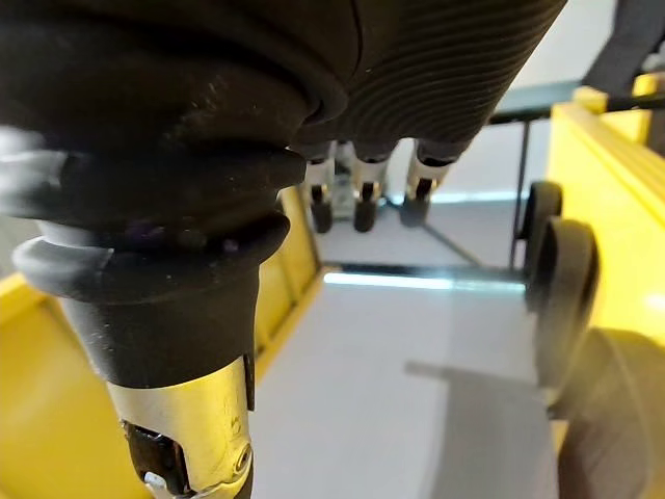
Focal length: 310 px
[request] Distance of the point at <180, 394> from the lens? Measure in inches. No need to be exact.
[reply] 3 inches
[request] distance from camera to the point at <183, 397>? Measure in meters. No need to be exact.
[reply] 0.07 meters
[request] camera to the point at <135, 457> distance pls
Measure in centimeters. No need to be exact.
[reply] 7 centimeters
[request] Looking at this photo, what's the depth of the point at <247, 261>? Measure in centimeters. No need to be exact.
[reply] 6 centimeters
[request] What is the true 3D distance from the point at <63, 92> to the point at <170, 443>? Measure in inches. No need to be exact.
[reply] 3 inches
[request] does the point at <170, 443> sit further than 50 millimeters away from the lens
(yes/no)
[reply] Yes
